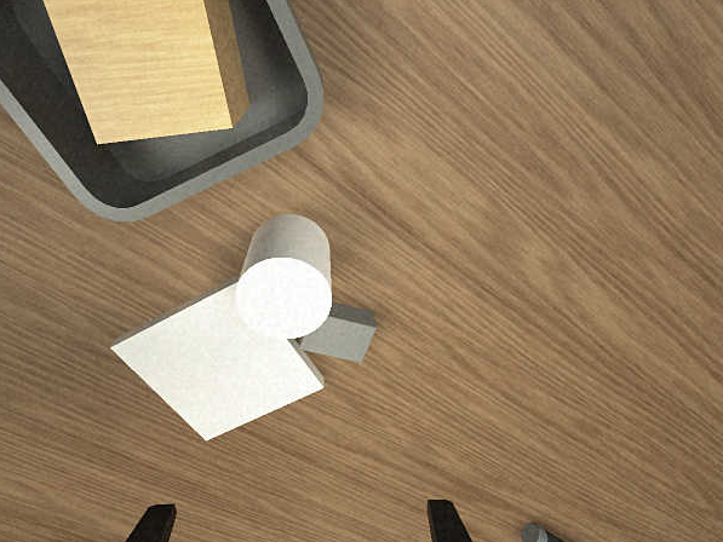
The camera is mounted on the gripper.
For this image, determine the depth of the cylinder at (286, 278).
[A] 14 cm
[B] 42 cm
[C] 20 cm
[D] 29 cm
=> [C] 20 cm
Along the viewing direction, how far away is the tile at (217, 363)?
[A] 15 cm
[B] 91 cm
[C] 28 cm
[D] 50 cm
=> [C] 28 cm
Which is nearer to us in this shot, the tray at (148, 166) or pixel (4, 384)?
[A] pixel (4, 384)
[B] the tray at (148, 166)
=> [B] the tray at (148, 166)
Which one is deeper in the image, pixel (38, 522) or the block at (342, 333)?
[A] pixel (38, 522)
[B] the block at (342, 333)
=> [A] pixel (38, 522)
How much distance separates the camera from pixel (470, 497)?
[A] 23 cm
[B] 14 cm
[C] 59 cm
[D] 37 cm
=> [D] 37 cm
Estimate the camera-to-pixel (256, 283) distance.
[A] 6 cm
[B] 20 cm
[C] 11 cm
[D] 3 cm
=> [B] 20 cm
